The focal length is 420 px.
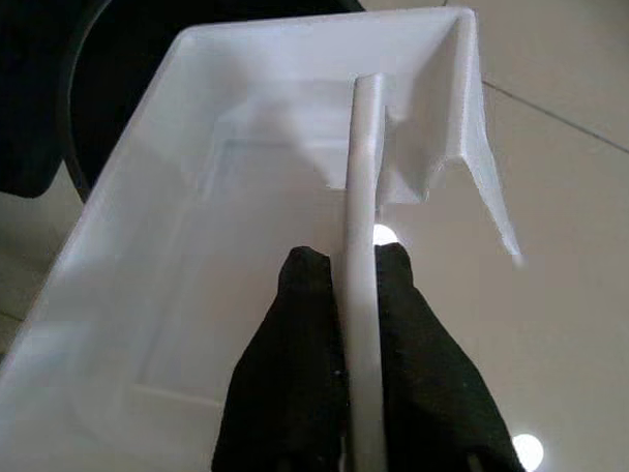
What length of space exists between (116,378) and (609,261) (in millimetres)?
580

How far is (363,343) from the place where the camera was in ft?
0.213

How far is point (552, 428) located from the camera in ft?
1.771

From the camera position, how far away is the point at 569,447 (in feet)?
1.773

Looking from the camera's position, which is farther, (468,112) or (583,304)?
(583,304)

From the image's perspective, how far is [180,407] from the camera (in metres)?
0.150

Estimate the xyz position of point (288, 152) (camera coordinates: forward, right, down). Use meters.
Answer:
(0.204, -0.013, -0.041)

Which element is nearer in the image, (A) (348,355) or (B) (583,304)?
(A) (348,355)

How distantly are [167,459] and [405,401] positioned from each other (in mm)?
115

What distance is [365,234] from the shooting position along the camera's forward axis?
0.075 meters

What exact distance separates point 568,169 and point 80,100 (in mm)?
536

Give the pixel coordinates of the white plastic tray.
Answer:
[242, 228]

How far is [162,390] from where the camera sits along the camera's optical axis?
156 mm

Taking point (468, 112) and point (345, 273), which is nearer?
point (345, 273)

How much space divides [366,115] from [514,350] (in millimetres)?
535

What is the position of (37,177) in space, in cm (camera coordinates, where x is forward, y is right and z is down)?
(51.4, -34.3, -7.2)

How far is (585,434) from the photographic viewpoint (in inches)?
21.22

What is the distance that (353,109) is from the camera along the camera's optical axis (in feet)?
0.309
